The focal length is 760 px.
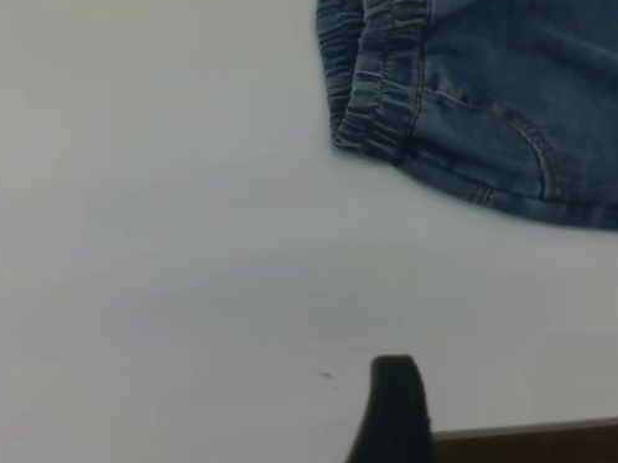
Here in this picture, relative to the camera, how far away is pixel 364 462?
0.093 metres

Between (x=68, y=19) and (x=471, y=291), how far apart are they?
0.994ft

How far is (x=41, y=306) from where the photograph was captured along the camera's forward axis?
0.414m

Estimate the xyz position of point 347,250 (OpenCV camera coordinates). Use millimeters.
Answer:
(21, 11, 422)

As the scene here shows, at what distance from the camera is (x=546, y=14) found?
0.467 metres

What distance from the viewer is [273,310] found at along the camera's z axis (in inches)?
16.06

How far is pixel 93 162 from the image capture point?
0.449m

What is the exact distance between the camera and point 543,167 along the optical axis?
432 mm

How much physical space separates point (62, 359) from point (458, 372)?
206 millimetres

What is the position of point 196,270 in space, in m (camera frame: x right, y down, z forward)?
(-0.062, 0.022, 0.420)

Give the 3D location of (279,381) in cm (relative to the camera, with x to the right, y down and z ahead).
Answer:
(-1.5, 7.8, 39.0)

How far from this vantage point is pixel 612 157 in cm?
43.4

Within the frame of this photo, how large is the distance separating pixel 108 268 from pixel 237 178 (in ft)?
0.290

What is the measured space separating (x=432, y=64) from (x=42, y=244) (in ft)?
0.815

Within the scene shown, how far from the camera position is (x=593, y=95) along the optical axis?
1.473ft

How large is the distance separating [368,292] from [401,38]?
0.160m

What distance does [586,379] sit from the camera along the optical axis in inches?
14.87

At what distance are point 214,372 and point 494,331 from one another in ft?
0.482
